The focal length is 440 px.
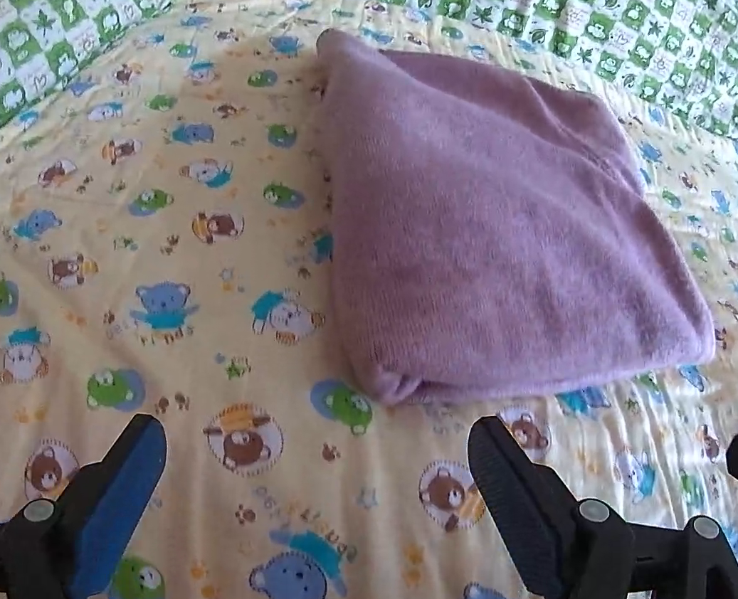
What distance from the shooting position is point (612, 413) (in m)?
0.224

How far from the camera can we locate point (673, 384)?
0.822ft

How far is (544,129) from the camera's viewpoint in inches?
11.43

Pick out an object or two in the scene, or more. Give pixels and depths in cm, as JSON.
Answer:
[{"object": "bear-print quilt", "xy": [55, 321], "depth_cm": 18.2}]

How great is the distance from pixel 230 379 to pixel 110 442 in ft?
0.205

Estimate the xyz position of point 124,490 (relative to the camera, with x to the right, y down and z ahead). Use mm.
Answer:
(-50, 41, 76)

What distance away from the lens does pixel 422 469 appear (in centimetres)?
18.2

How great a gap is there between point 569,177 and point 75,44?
466mm

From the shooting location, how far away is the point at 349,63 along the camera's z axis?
0.284m

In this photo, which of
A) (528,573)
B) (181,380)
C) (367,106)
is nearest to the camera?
(528,573)

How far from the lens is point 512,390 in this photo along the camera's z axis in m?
0.201

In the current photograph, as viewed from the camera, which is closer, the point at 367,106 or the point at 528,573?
the point at 528,573

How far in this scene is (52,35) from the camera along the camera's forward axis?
0.289 metres

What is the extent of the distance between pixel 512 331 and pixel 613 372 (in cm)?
7.9

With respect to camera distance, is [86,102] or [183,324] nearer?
[183,324]

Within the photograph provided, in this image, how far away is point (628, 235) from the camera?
23.9cm

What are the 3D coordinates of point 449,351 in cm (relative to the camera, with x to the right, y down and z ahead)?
(3.4, 2.2, 18.3)

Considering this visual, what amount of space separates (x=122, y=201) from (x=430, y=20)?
40.7 centimetres
